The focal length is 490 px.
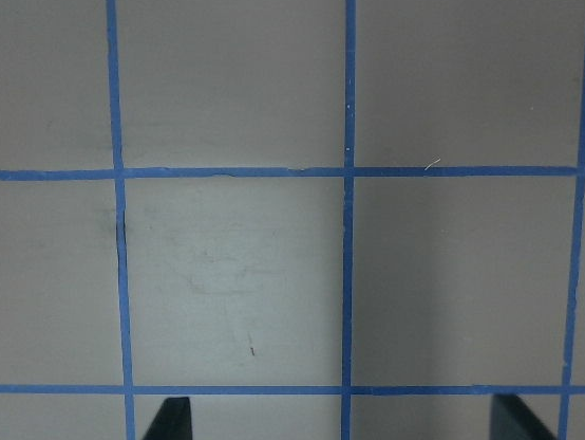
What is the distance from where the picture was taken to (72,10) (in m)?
0.50

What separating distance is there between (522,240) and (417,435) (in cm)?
24.2

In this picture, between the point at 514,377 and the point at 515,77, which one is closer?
the point at 515,77

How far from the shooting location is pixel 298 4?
49.1cm

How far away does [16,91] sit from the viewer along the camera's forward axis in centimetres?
50.9

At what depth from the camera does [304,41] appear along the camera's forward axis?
495 mm

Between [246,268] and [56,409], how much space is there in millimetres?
268

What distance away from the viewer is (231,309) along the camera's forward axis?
0.53 m

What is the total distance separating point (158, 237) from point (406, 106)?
29.1cm

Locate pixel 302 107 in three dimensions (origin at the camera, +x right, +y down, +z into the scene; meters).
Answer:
(0.010, -0.115, 0.502)

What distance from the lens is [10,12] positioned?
50.0 cm

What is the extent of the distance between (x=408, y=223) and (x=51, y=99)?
1.283 ft

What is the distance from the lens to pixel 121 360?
53.6cm

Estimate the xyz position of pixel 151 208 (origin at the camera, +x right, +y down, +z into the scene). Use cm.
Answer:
(-14.8, -1.2, 51.8)

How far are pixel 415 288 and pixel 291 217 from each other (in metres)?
0.15

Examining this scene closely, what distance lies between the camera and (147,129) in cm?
50.9

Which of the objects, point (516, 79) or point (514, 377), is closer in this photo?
point (516, 79)

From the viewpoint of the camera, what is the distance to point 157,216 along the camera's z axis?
0.52 meters

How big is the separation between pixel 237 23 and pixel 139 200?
0.677 ft

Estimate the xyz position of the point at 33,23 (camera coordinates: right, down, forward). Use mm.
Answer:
(-262, -198, 501)
